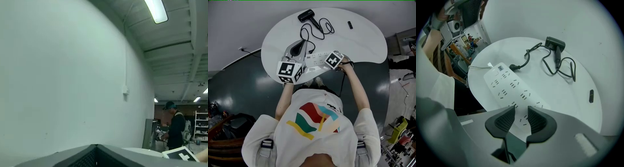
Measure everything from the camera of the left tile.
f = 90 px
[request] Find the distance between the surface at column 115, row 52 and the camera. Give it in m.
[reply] 0.996 m.
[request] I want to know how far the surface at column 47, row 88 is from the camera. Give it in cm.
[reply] 39.3 cm.
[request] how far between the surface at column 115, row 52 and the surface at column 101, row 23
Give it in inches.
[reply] 13.9 in.
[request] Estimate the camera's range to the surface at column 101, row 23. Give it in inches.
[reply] 35.2 in.
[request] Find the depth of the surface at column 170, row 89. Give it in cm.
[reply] 377.2 cm.
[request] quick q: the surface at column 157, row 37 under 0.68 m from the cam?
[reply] No.
